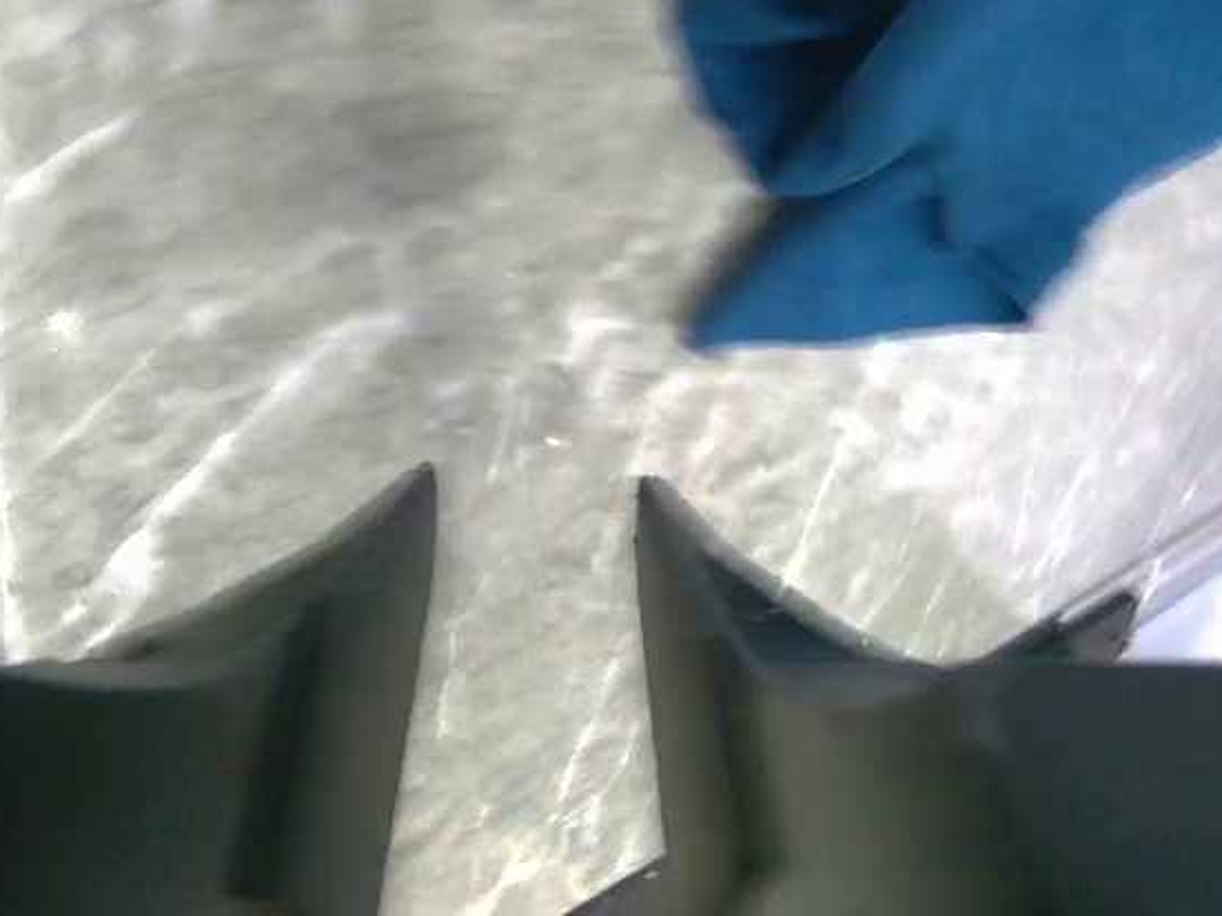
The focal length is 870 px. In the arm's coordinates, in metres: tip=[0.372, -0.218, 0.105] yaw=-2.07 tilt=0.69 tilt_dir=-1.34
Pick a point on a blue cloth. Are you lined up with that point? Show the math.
Blue cloth: at (950, 49)
Spot straight below the gripper: (356, 323)
Error right in the picture ≈ 0.158 m
Error up in the picture ≈ 0.065 m
Picture right, in the arm's axes = (cos(yaw), sin(yaw)) = (cos(-2.07), sin(-2.07)) = (-0.479, -0.878)
Picture up, in the arm's axes = (-sin(yaw), cos(yaw)) = (0.878, -0.479)
Move = error right × picture right + error up × picture up = 0.158 × (-0.479, -0.878) + 0.065 × (0.878, -0.479) = (-0.019, -0.170) m
New position = tip + move = (0.372, -0.218) + (-0.019, -0.170) = (0.353, -0.388) m
Distance to move = √((-0.019)² + (-0.170)²) = 0.171 m
Lined up (within 0.02 m)? 0.171 ≥ 0.02, so no
